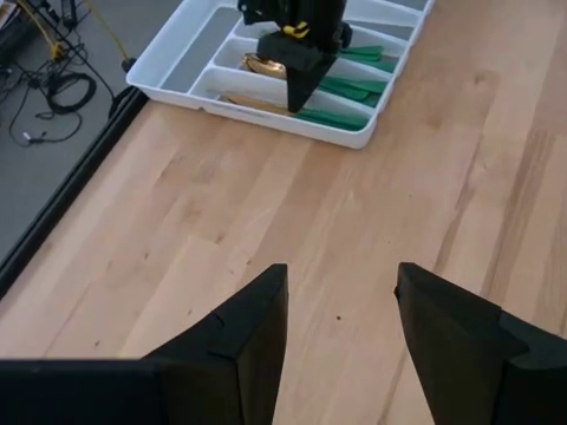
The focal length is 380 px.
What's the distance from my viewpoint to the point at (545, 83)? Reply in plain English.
About 17.1 inches from the camera.

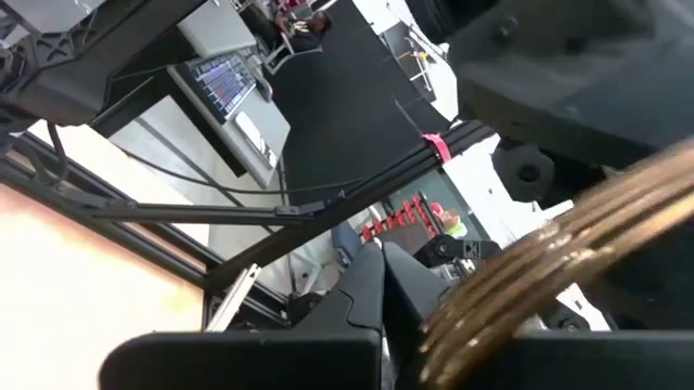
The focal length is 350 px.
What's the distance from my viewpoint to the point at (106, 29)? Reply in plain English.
About 12.0 inches from the camera.

